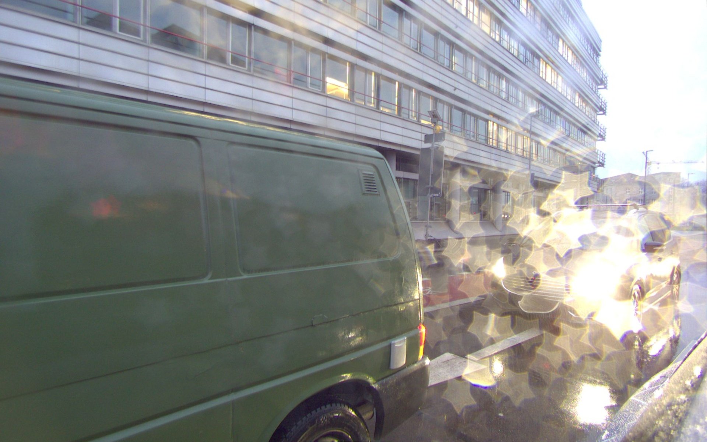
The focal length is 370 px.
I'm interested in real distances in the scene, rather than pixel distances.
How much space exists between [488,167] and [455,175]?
3.13 metres

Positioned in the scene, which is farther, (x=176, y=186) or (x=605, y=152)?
(x=605, y=152)

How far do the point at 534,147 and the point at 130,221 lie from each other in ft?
103

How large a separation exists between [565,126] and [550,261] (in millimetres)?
34296

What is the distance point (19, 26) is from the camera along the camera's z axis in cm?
105

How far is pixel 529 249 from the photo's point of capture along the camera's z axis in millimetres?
5600

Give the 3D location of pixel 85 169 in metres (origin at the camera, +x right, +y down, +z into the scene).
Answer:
(-0.84, -0.15, 1.17)

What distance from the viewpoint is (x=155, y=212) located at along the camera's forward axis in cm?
116

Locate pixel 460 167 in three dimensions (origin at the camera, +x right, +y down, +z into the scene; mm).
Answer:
(6476, -2760, 21248)

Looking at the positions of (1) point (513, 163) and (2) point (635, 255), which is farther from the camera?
(1) point (513, 163)

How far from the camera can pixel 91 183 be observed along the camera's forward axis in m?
1.05

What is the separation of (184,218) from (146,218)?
188mm

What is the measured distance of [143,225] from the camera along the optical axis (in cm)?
124

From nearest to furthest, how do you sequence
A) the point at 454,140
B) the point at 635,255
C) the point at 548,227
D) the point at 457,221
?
the point at 635,255 < the point at 548,227 < the point at 454,140 < the point at 457,221

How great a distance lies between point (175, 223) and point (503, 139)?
25.5m

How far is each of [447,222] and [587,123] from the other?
28.3m

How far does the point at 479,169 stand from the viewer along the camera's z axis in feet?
80.0

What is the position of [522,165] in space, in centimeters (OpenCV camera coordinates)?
(1251, -354, 2635)

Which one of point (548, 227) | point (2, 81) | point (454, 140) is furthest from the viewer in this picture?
point (454, 140)

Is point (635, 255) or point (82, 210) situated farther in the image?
point (635, 255)

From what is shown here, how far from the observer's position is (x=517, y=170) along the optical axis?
26089mm

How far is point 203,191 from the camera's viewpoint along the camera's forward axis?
4.13 ft

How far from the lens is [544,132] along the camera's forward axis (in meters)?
29.4
